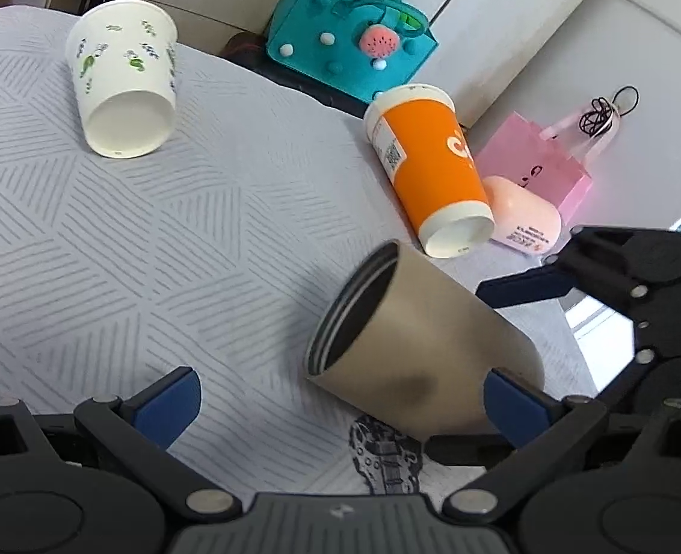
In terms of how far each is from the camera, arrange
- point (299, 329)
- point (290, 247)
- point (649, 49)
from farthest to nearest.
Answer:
point (649, 49), point (290, 247), point (299, 329)

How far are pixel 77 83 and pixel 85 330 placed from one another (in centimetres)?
13.8

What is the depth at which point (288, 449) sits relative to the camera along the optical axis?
185 mm

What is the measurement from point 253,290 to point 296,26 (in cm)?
68.5

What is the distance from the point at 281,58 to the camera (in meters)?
0.79

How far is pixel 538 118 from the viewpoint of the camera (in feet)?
3.56

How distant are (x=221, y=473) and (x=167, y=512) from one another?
0.369ft

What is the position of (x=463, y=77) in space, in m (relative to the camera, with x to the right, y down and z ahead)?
(0.337, -0.543, 1.109)

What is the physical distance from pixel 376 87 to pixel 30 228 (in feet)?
2.66

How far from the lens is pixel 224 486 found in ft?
0.52

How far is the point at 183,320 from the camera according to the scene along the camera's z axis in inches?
7.63

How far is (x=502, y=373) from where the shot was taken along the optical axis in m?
0.14

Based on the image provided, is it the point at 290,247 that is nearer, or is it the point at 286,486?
the point at 286,486

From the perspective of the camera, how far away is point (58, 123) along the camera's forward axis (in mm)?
210

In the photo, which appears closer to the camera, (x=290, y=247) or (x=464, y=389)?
(x=464, y=389)

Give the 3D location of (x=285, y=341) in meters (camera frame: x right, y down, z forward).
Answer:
(-0.027, 0.032, 0.220)

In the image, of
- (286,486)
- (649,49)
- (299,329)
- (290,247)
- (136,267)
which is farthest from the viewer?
(649,49)

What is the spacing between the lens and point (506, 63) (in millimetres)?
1095

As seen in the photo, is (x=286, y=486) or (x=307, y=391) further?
(x=307, y=391)

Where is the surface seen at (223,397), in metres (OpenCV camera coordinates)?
(-0.050, 0.052, 0.182)

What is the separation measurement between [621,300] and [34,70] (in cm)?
36.1

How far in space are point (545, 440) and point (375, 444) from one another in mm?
144

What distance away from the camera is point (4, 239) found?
0.16m
